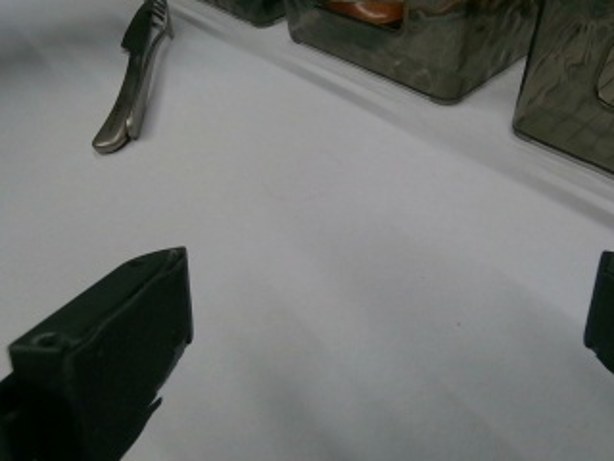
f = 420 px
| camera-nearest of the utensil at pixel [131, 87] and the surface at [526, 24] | surface at [526, 24] |
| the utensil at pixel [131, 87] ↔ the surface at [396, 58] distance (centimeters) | 16.7 |
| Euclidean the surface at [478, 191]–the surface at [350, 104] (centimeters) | 9.6 |
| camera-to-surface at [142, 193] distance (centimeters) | 21.2 |
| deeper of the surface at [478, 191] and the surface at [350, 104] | surface at [350, 104] |
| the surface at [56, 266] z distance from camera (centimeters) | 18.7 |
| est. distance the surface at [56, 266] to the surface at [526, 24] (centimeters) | 27.5 |
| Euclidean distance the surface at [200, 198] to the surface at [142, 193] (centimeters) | 3.1 |
